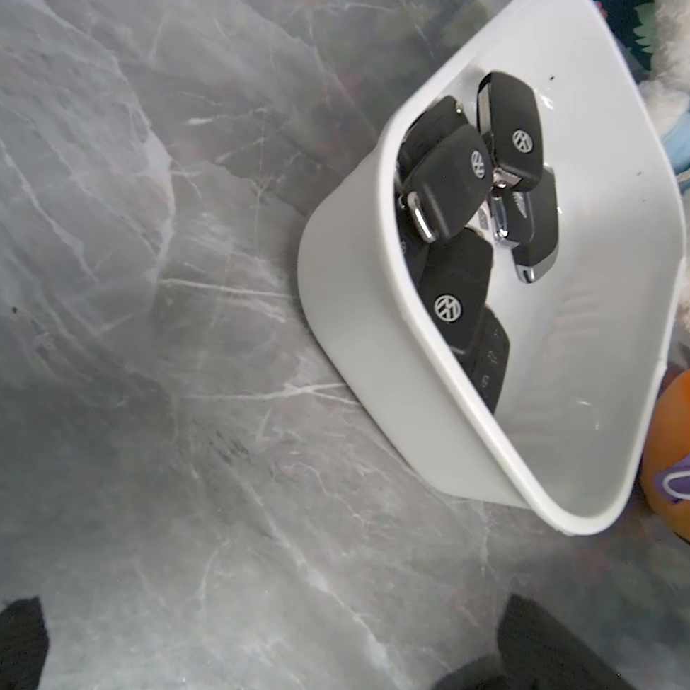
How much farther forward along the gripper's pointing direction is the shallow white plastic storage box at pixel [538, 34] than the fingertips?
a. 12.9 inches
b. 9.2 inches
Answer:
b
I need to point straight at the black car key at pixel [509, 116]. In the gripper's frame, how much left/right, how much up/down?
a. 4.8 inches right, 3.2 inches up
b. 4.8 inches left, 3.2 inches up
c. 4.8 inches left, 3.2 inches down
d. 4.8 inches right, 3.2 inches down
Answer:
a
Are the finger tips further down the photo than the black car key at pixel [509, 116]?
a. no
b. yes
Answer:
b
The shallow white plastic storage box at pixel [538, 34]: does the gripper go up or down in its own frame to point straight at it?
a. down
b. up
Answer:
b
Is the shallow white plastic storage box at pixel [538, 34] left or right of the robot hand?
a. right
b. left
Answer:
a
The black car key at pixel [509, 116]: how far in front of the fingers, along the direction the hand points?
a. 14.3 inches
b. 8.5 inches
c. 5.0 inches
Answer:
b
